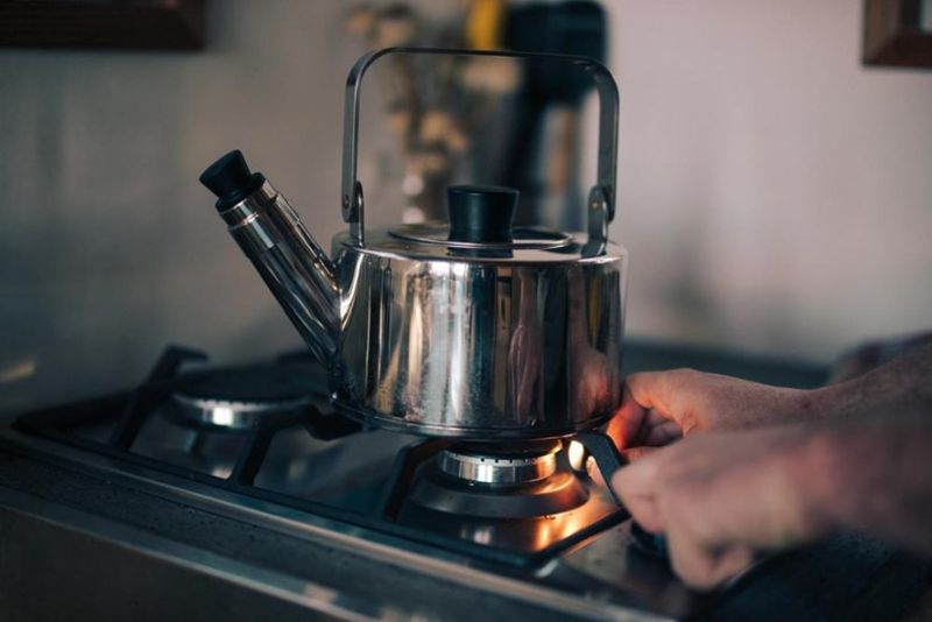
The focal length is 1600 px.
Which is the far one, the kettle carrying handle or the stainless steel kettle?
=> kettle carrying handle
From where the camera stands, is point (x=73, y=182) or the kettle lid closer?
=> kettle lid
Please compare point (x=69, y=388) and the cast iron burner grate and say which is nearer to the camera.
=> cast iron burner grate
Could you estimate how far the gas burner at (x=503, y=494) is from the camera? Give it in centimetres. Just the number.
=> 97
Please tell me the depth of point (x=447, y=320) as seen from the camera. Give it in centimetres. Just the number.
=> 92
